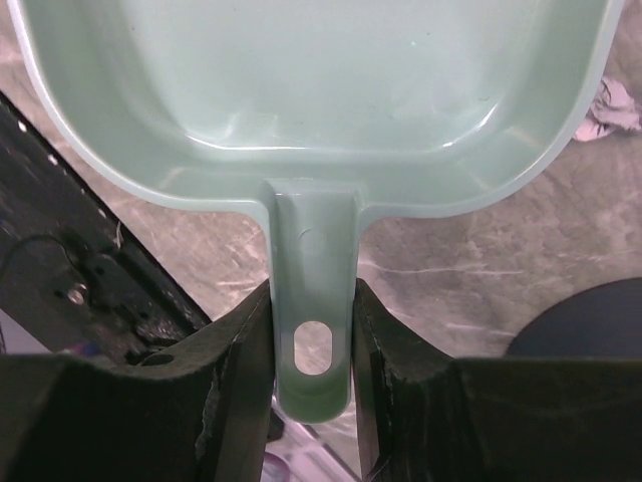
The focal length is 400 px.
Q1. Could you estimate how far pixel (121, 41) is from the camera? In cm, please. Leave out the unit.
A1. 11.4

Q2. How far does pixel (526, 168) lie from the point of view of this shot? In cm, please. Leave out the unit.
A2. 10.6

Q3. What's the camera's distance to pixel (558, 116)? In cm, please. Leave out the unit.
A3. 10.4

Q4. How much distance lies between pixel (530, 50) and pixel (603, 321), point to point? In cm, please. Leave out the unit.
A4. 17.0

